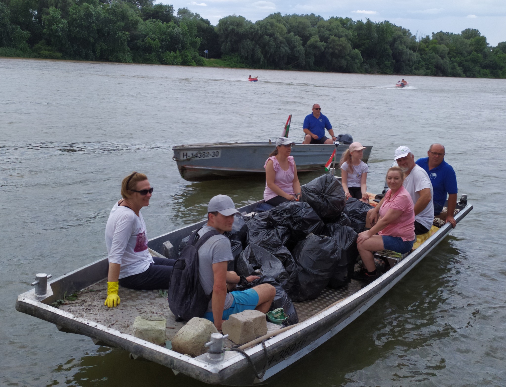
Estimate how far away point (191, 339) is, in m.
3.145
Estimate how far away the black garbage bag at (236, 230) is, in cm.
510.9
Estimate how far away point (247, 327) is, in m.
3.391
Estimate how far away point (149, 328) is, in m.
3.266
